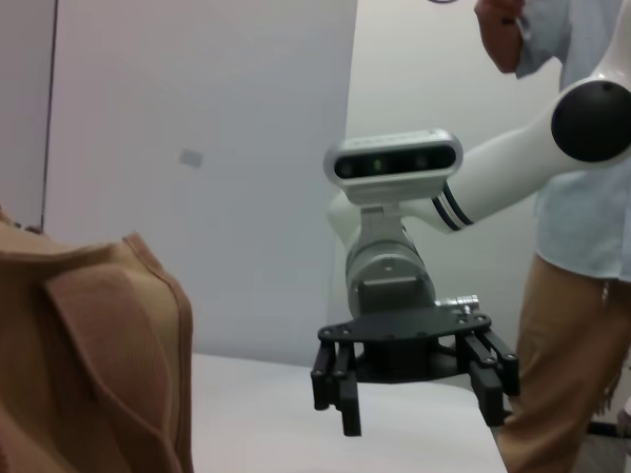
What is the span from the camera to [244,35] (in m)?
0.84

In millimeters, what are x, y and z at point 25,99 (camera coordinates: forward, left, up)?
(805, 360, 171)

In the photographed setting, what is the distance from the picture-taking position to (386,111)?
7.000ft

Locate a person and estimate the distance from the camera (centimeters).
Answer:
(595,242), 99.1 centimeters

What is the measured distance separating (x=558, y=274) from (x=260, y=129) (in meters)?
0.56

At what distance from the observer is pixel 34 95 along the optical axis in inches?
32.42

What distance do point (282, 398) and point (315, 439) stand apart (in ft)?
0.36

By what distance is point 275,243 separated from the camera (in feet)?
2.87

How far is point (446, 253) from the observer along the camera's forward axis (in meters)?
2.35

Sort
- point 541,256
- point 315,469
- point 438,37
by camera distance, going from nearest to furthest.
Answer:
point 315,469, point 541,256, point 438,37

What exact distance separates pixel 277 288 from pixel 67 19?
1.484 feet

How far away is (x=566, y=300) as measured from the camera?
3.517 feet

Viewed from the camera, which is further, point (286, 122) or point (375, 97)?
point (375, 97)

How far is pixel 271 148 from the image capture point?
33.81 inches

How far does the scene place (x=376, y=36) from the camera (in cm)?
210.6

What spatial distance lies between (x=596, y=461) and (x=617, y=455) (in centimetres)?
11.2

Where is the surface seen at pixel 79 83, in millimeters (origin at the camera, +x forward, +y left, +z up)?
(864, 315, 205)

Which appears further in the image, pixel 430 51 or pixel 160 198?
pixel 430 51
